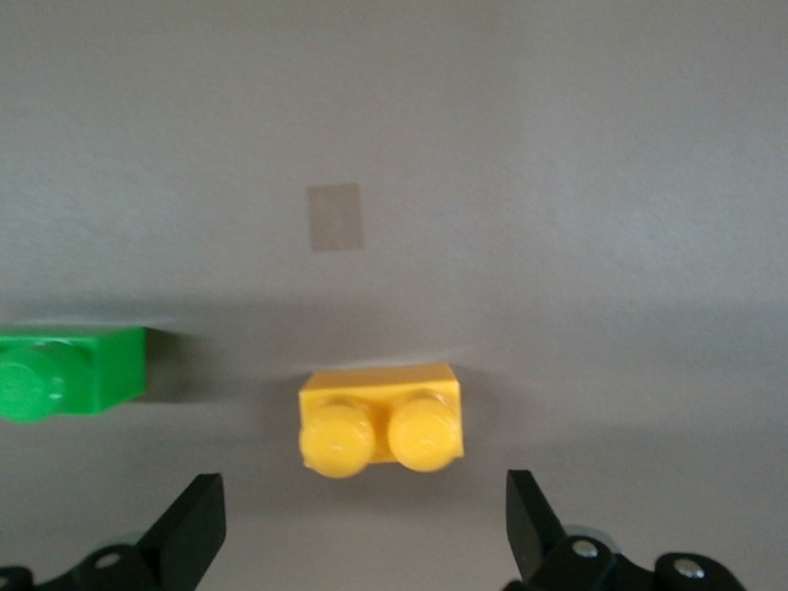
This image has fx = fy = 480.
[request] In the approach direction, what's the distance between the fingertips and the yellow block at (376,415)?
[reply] 2.1cm.
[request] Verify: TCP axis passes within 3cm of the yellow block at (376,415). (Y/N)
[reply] Y.
